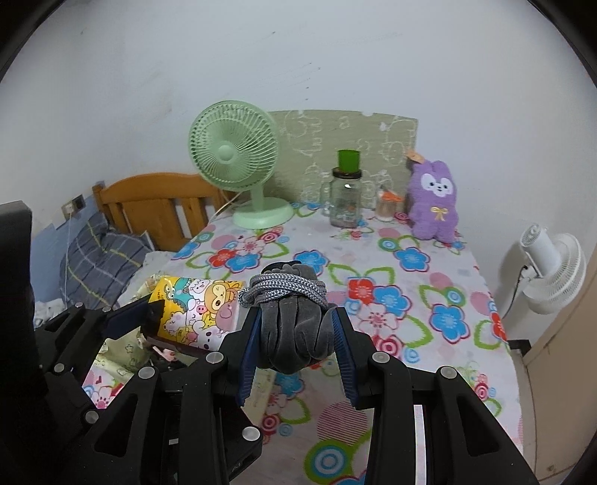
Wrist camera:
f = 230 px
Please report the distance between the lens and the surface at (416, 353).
0.273 m.

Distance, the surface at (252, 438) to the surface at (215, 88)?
0.795 m.

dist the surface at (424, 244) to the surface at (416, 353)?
0.304 m.

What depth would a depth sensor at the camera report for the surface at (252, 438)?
0.064 m.

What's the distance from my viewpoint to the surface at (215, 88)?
0.543 m.

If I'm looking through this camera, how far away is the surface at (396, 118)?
0.487 m.

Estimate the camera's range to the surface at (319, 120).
0.550 m.

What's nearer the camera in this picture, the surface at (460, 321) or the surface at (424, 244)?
The surface at (460, 321).

